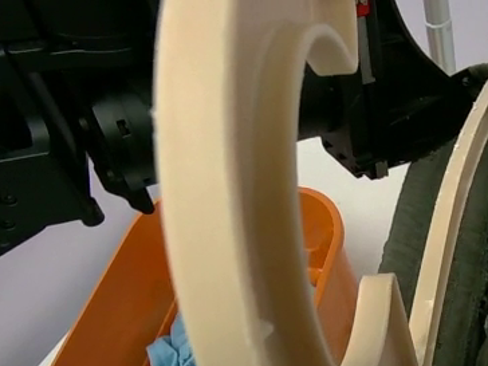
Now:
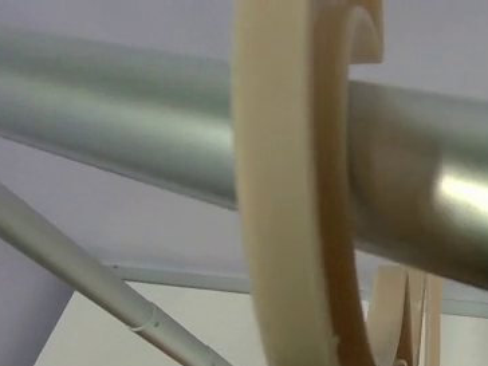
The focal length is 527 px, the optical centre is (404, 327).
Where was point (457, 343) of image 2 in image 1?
out of view
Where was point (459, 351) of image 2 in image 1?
out of view
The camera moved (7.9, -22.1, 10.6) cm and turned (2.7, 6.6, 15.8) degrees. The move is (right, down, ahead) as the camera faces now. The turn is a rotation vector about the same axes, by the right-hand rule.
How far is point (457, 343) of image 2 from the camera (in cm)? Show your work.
Same point in image 1: out of view, so can't triangulate
Estimated depth ≈ 63.0 cm
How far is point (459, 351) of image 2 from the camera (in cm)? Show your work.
Same point in image 1: out of view, so can't triangulate
Estimated depth ≈ 62.5 cm
